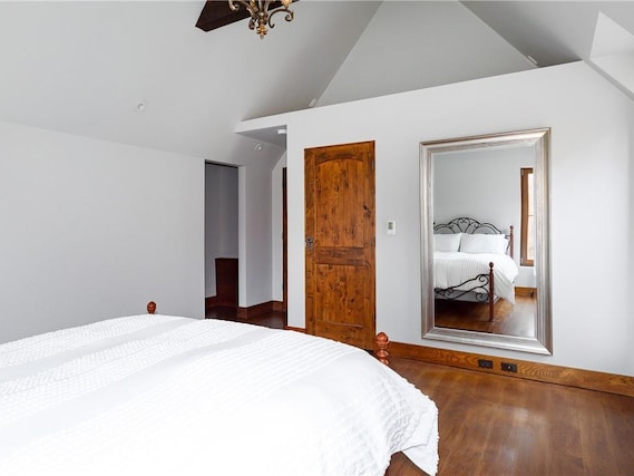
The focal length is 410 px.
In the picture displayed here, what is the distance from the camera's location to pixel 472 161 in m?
3.38

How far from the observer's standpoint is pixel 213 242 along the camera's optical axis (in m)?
6.06

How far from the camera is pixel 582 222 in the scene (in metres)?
2.97

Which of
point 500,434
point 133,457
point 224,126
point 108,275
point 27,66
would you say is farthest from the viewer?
point 224,126

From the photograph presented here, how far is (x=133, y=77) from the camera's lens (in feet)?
10.7

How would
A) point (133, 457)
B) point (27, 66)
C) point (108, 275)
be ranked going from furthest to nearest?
point (108, 275)
point (27, 66)
point (133, 457)

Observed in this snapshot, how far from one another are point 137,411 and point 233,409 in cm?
24

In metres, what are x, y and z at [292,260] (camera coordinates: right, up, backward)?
(-0.26, -0.23, -4.27)

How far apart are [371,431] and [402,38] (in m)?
4.36

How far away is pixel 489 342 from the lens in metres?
3.28

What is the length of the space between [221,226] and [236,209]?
350 mm

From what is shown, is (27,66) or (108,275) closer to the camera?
(27,66)

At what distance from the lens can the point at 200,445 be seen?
96 cm

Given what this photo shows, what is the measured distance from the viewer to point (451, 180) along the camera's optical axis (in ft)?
11.3

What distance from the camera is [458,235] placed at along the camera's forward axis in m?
3.46

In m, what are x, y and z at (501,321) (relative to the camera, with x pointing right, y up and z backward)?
(1.46, -0.66, -3.30)

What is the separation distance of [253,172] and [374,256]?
234 centimetres

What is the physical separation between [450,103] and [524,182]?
2.89ft

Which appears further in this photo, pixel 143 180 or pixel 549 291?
pixel 143 180

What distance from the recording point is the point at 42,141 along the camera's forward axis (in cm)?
324

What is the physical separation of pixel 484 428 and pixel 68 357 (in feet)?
7.01

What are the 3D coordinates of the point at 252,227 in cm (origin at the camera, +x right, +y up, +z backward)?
(-85, 13, -540)
